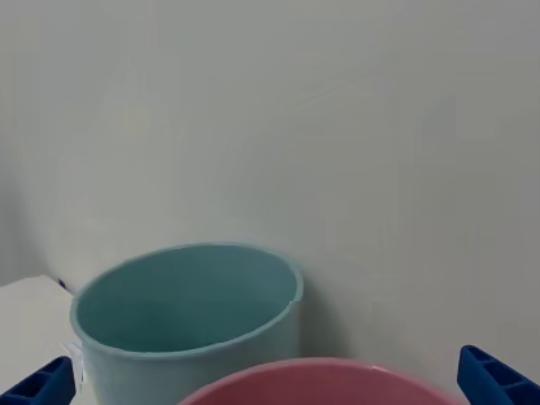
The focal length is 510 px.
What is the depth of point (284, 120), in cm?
37.2
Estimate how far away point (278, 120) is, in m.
0.377
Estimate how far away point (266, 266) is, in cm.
42.1
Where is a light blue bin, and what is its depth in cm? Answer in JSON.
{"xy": [144, 338], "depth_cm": 44.6}
